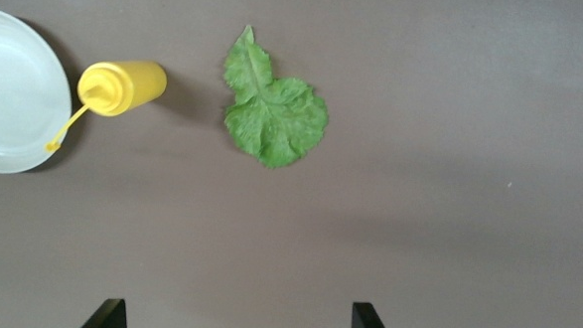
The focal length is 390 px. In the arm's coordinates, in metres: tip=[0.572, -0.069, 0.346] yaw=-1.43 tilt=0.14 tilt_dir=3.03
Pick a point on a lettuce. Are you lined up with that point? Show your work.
Lettuce: at (273, 112)
Spot straight below the gripper: (265, 151)
Gap right in the picture ≈ 0.011 m
Gap up in the picture ≈ 0.049 m
Picture right, in the arm's axes = (cos(yaw), sin(yaw)) = (cos(-1.43), sin(-1.43)) = (0.140, -0.990)
Picture up, in the arm's axes = (-sin(yaw), cos(yaw)) = (0.990, 0.140)
Move = gap right · picture right + gap up · picture up = 0.011 · (0.140, -0.990) + 0.049 · (0.990, 0.140) = (0.050, -0.004) m
Target = tip + move = (0.572, -0.069) + (0.050, -0.004) = (0.622, -0.073) m
Distance to move = √(0.050² + (-0.004)²) = 0.050 m
Lined up (within 0.02 m)? 0.050 ≥ 0.02, so no
